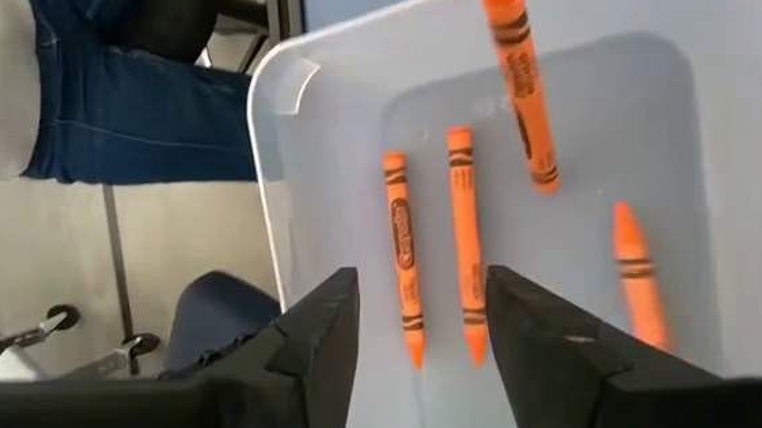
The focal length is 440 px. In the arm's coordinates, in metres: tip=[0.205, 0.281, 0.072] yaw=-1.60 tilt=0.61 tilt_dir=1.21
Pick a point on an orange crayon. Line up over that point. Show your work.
Orange crayon: pixel (462, 177)
Going straight down, the gripper lands at: (510, 234)
Error right in the image ~ -0.017 m
Error up in the image ~ 0.022 m
Image right, in the arm's axes = (cos(yaw), sin(yaw)) = (cos(-1.60), sin(-1.60)) = (-0.029, -1.000)
Image up, in the arm's axes = (-sin(yaw), cos(yaw)) = (1.000, -0.029)
Move = error right * image right + error up * image up = -0.017 * (-0.029, -1.000) + 0.022 * (1.000, -0.029) = (0.022, 0.016) m
Goal = tip + move = (0.205, 0.281) + (0.022, 0.016) = (0.227, 0.297) m
Length of the move = sqrt(0.022**2 + 0.016**2) = 0.027 m
Lined up to begin with (within 0.02 m)? 0.027 >= 0.02, so no
